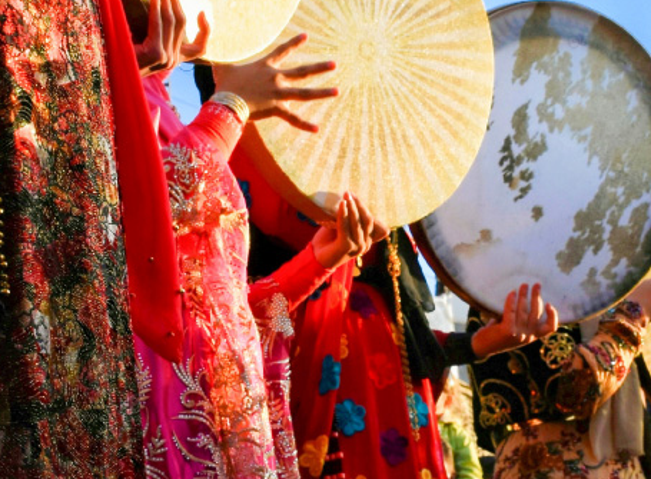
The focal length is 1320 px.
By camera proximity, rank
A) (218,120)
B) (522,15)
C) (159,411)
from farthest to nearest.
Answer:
(522,15) > (218,120) > (159,411)

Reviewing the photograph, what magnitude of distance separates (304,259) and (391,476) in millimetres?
662

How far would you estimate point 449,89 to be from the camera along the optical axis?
3.74 meters

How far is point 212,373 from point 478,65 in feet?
5.51

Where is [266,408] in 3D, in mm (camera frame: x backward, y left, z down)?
(-2579, 112, 324)

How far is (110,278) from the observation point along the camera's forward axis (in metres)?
1.85

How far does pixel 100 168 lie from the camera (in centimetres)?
191

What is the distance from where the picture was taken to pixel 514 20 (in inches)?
168

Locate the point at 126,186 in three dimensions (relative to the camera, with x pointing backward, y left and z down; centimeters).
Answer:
(-212, 32, -8)

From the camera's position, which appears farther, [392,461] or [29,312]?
[392,461]

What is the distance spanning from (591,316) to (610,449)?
16.5 inches

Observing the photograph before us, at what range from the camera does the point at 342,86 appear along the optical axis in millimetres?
3499

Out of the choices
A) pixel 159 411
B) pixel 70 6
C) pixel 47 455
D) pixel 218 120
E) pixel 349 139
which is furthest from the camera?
pixel 349 139

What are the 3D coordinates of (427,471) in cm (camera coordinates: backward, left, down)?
(-362, -28, 63)

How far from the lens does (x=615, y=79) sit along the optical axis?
428 cm

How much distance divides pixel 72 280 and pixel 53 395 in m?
0.16

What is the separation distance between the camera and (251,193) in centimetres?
375

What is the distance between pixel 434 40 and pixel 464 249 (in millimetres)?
658

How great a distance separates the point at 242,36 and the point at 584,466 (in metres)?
1.98

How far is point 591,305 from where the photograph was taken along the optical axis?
4.01 meters

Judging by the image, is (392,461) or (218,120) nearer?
(218,120)

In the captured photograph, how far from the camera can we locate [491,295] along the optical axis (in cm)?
394

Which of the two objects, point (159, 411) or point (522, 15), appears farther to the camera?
point (522, 15)
